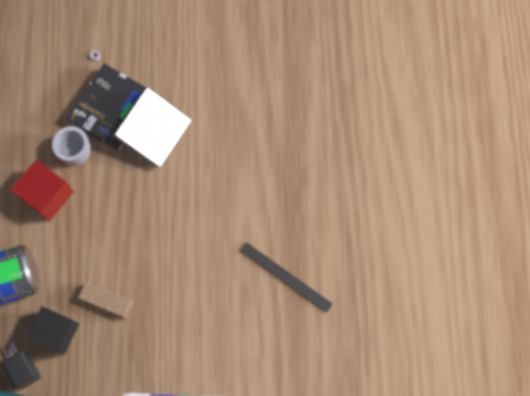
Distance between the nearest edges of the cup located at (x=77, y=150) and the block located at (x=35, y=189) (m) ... 0.021 metres
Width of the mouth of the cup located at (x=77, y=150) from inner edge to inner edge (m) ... 0.037 metres
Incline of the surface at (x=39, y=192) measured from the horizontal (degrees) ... 0°
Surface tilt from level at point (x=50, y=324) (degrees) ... 0°
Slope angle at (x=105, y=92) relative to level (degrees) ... 0°
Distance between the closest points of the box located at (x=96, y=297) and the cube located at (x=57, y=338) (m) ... 0.027 metres
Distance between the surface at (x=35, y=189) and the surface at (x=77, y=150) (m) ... 0.093 metres
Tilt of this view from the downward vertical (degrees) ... 15°
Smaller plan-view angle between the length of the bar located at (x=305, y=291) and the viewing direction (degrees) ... 56°
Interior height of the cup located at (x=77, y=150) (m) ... 0.034 metres
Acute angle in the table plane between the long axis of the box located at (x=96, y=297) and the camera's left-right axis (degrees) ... 22°
